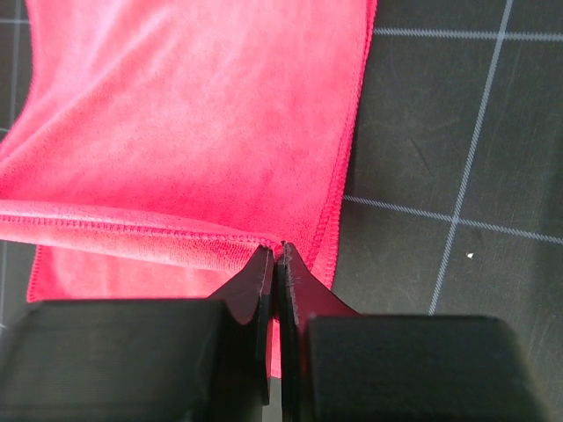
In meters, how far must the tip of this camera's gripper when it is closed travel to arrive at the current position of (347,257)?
0.100

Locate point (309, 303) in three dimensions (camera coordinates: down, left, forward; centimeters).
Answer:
(2.2, -0.6, 8.2)

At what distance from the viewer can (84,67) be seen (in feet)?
0.943

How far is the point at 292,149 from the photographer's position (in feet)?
0.767

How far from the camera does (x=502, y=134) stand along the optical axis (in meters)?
0.197

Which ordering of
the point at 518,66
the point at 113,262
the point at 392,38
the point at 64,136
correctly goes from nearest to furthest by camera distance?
the point at 518,66 < the point at 392,38 < the point at 64,136 < the point at 113,262

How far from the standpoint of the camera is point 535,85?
19.0 cm

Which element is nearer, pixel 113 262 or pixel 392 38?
pixel 392 38

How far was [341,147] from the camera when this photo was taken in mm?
225

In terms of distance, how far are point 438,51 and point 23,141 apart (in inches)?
12.62

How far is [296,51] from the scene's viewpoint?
0.760 feet

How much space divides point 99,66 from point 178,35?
76mm

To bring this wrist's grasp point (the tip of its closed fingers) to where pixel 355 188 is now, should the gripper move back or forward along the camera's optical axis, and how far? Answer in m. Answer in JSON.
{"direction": "forward", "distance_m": 0.081}

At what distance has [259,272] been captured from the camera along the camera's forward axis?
0.342 feet

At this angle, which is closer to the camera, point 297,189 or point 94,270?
point 297,189

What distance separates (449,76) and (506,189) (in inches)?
2.93

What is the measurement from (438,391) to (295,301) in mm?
56

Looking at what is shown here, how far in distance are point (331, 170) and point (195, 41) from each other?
14.1 centimetres

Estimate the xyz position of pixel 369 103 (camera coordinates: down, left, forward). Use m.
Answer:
(-0.070, -0.056, 0.223)

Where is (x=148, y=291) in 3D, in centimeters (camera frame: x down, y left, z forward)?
(6.8, 11.2, 28.6)

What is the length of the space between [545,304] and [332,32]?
20.9 centimetres

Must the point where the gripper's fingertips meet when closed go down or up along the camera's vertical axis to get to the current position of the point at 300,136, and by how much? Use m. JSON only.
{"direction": "up", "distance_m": 0.068}

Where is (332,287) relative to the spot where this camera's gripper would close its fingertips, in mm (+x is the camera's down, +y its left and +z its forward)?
(36, -38, 92)

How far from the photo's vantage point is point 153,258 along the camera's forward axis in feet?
0.575

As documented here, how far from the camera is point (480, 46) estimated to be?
19.8 cm

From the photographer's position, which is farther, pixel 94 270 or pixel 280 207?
pixel 94 270

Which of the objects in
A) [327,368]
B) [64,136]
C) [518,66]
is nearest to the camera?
[327,368]
